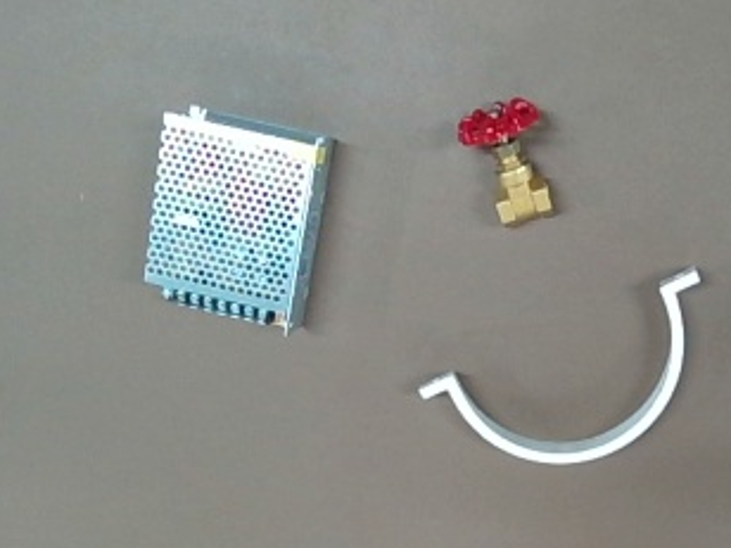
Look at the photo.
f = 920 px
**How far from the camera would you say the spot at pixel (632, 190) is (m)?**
Roughly 0.589 m.

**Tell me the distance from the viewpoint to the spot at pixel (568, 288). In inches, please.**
Roughly 23.8 in.

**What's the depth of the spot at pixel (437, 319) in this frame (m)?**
Roughly 0.630 m.

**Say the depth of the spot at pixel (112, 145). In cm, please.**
Roughly 66.8 cm.

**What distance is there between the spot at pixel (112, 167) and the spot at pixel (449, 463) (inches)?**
Roughly 12.0 in.

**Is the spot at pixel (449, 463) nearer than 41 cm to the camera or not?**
No.

